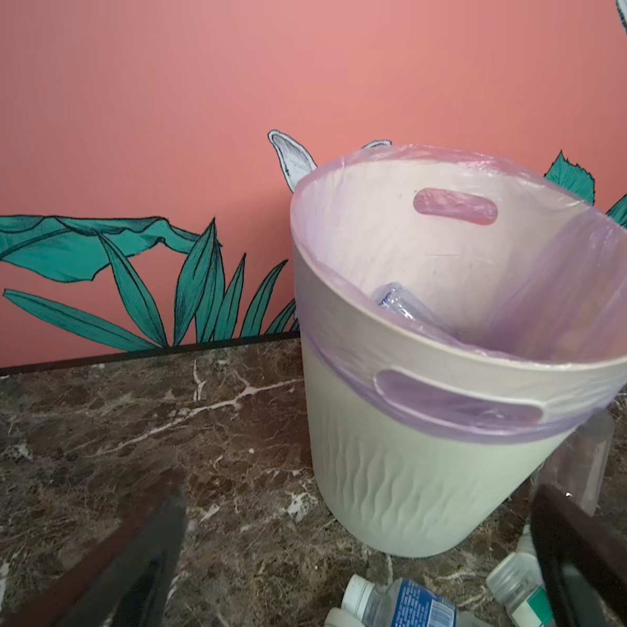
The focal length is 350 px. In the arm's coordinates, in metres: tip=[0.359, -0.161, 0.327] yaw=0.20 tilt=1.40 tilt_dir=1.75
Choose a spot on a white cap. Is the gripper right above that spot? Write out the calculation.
White cap: at (359, 589)
Where the gripper would land: below the image
Offset right in the image ≈ 0.036 m
Offset up in the image ≈ 0.060 m
Image right, in the arm's axes = (cos(yaw), sin(yaw)) = (cos(0.20), sin(0.20)) = (0.980, 0.199)
Image up, in the arm's axes = (-sin(yaw), cos(yaw)) = (-0.199, 0.980)
Move = offset right × image right + offset up × image up = 0.036 × (0.980, 0.199) + 0.060 × (-0.199, 0.980) = (0.023, 0.066) m
Goal = tip + move = (0.359, -0.161) + (0.023, 0.066) = (0.382, -0.095) m
Distance to move = √(0.023² + 0.066²) = 0.070 m
Lined up (within 0.02 m)? 0.070 ≥ 0.02, so no
